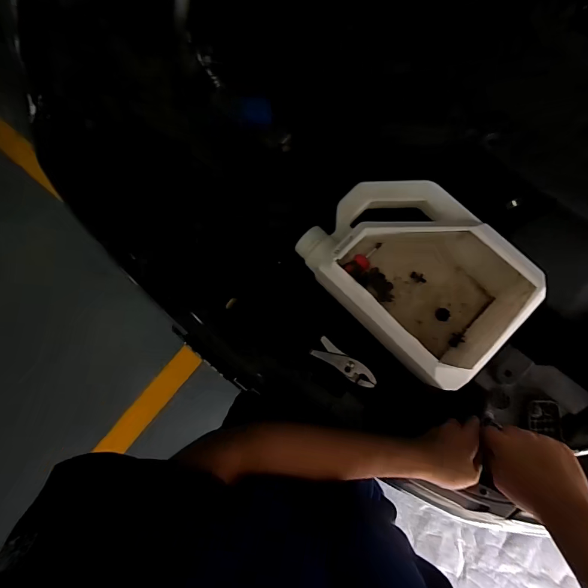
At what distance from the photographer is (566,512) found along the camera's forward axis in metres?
0.347

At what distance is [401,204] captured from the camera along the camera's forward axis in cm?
48.2

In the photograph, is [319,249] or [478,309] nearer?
[319,249]

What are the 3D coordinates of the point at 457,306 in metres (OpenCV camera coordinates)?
(0.251, 0.019, 0.518)

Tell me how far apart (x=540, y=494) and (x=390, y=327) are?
0.756 ft

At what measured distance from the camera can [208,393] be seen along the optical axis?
1389mm

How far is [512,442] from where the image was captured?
0.393m

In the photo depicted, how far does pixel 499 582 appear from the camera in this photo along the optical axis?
1257 mm

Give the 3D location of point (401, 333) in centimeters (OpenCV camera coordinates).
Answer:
(13.1, 4.7, 41.2)

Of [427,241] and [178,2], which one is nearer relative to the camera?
[427,241]

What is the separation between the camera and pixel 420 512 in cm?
129.3

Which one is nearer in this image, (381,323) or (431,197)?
(381,323)

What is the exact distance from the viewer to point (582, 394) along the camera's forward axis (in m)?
0.493

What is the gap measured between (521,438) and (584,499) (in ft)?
0.234

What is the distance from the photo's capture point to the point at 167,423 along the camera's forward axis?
130.9cm

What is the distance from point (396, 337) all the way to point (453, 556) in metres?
1.333

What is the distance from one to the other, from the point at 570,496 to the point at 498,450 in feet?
0.240

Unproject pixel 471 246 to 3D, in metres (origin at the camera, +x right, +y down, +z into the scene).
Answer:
(0.271, -0.072, 0.515)

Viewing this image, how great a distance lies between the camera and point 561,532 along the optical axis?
0.348 metres

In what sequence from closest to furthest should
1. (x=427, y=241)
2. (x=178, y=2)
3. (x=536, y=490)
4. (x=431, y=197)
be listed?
(x=536, y=490) → (x=431, y=197) → (x=427, y=241) → (x=178, y=2)

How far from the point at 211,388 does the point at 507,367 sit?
45.10 inches

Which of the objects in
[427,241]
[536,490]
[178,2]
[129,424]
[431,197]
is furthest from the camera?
[129,424]

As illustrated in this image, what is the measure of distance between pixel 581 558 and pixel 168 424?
1.261m
